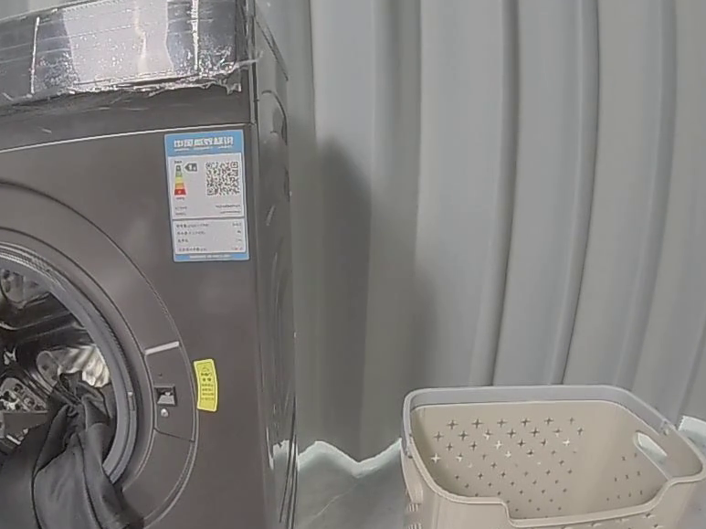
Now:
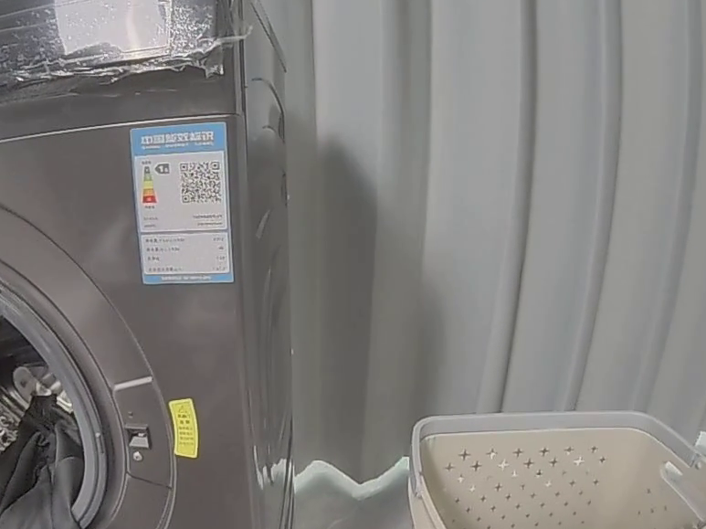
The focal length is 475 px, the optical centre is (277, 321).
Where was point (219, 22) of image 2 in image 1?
[237, 48]
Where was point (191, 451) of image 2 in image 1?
[212, 405]
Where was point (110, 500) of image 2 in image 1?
[139, 454]
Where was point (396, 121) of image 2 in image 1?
[389, 122]
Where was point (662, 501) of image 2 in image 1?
[636, 467]
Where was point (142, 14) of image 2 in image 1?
[174, 41]
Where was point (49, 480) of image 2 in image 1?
[80, 443]
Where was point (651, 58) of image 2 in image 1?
[627, 61]
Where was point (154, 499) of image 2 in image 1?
[178, 452]
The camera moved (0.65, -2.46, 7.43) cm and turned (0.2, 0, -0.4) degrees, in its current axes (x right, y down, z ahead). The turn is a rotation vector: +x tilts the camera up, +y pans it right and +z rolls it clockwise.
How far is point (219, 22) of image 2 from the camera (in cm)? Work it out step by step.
Match in image 1: (237, 48)
Lens distortion: too large to triangulate
Depth ≈ 26.7 cm
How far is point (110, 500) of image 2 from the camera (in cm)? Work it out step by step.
Match in image 1: (139, 454)
Lens distortion: too large to triangulate
Depth ≈ 43.0 cm
